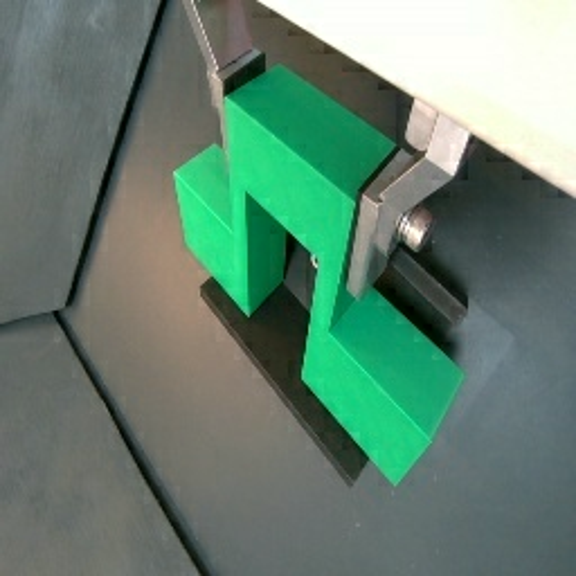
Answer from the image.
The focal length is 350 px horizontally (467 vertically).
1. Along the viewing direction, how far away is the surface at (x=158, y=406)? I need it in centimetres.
About 28.8 centimetres from the camera.
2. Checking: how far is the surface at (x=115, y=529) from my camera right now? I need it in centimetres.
Somewhere near 27.2 centimetres.
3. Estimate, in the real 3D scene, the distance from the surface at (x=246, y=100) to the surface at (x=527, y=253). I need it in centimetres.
I'd say 14.0 centimetres.
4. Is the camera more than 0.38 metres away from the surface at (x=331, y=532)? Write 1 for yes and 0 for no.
0
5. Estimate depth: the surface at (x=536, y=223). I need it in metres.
I'd say 0.162 metres.
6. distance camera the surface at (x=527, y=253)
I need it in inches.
Around 6.5 inches.
